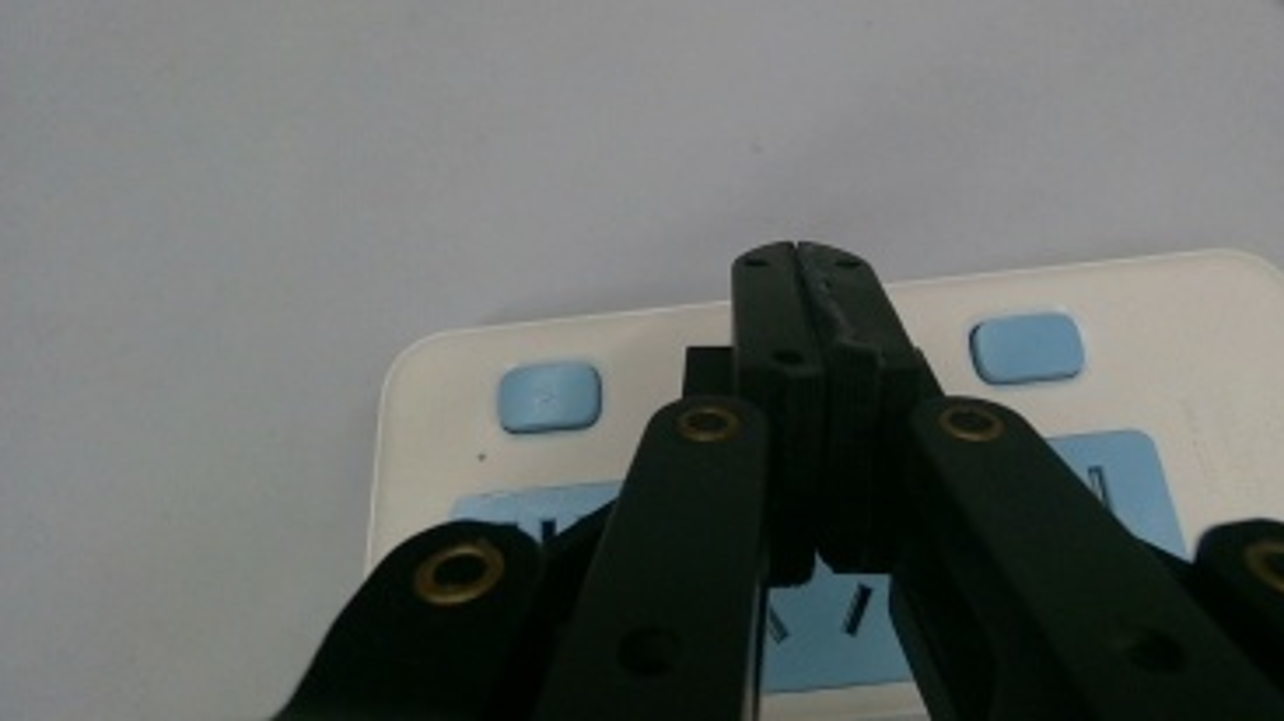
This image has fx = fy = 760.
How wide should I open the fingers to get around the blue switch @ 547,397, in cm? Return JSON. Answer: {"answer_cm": 1.2}
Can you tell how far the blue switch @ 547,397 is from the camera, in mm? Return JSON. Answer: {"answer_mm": 134}
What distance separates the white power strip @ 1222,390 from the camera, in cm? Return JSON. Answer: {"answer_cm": 12.8}
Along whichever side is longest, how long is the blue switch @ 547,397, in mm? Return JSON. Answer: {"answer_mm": 18}
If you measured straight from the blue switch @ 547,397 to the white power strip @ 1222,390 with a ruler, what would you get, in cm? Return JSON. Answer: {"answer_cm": 11.6}
